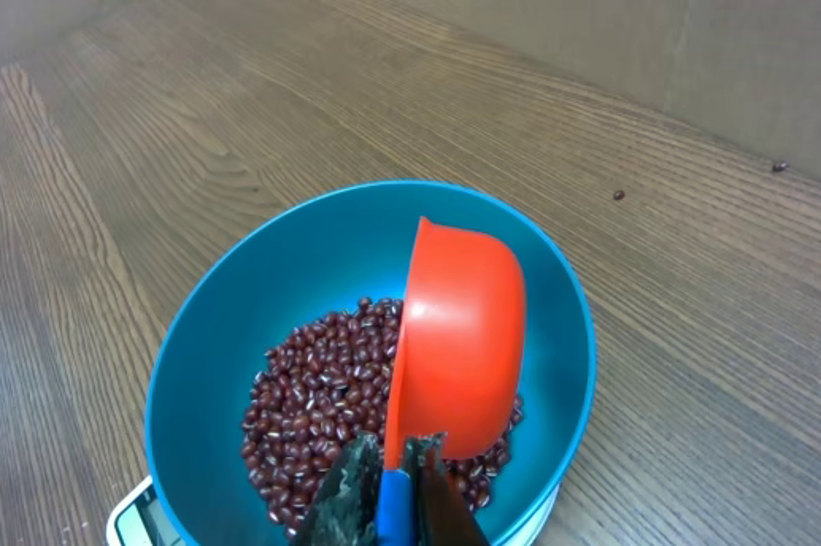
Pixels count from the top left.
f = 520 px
Q1. What's the straight-line gap from fingertip to the blue handle at (396, 516) in inches?
A1. Right now, the blue handle at (396, 516) is 1 inch from the gripper tips.

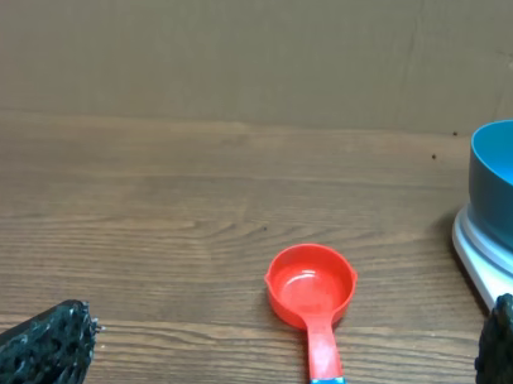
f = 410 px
Q2. What's the straight-line gap from fingertip to the scoop at (312, 291) in inches?
A2. Right now, the scoop at (312, 291) is 9 inches from the gripper tips.

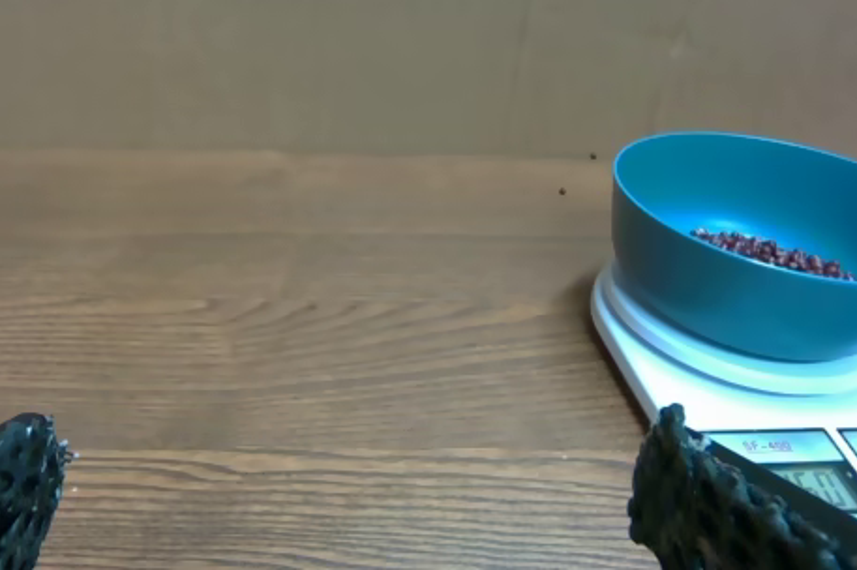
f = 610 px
Q3. What's the straight-line gap from fingertip to the scale at (749, 387) in inches?
A3. Right now, the scale at (749, 387) is 11 inches from the gripper tips.

